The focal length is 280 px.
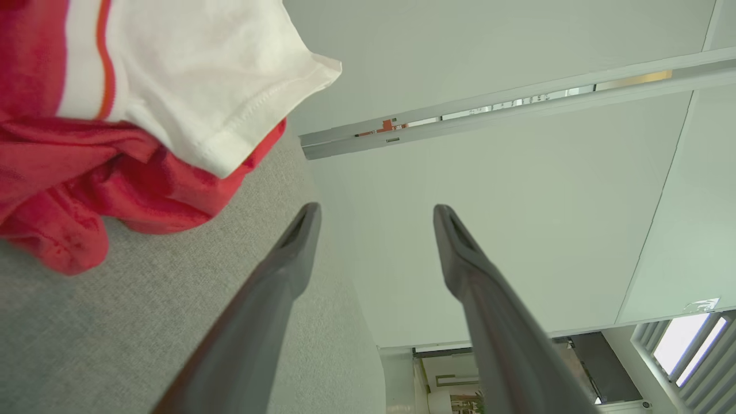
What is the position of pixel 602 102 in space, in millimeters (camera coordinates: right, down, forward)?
(574, -235, 660)

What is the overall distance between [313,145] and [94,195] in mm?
675

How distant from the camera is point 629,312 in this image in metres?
1.035

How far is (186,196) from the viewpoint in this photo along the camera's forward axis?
132 millimetres

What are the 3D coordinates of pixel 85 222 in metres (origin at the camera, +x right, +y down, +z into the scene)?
(-0.116, 0.010, 0.111)

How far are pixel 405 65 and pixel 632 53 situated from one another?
522mm

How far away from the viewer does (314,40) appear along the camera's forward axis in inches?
25.22

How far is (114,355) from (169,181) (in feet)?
0.318

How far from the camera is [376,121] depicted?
0.727m

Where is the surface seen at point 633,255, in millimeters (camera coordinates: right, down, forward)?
(883, 190, 889)

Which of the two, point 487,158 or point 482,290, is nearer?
point 482,290

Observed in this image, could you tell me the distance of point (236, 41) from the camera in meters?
0.143

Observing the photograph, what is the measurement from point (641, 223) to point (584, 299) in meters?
0.346

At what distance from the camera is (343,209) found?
34.27 inches

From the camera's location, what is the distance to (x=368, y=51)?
645 mm

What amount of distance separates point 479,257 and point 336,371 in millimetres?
385

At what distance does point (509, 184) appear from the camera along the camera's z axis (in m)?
0.790

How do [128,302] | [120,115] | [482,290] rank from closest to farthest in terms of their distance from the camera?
1. [482,290]
2. [120,115]
3. [128,302]

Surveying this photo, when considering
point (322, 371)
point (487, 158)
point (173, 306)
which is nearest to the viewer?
point (173, 306)

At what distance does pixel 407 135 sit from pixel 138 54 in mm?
667

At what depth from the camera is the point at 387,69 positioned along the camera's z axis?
0.663 metres

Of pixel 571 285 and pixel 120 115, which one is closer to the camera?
pixel 120 115

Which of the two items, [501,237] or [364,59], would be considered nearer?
[364,59]
